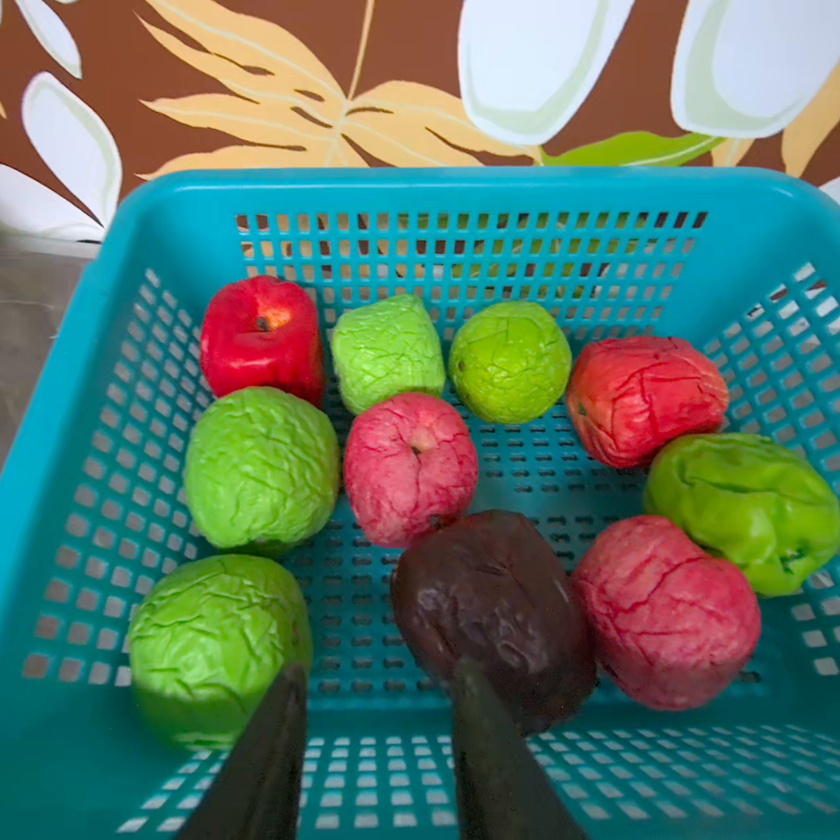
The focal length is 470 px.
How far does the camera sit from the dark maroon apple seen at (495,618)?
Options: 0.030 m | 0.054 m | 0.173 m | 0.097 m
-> 0.173 m
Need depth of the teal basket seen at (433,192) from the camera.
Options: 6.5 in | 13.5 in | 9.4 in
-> 9.4 in
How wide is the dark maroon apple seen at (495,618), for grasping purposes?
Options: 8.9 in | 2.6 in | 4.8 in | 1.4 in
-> 2.6 in
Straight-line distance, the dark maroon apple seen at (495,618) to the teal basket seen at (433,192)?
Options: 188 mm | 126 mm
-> 188 mm
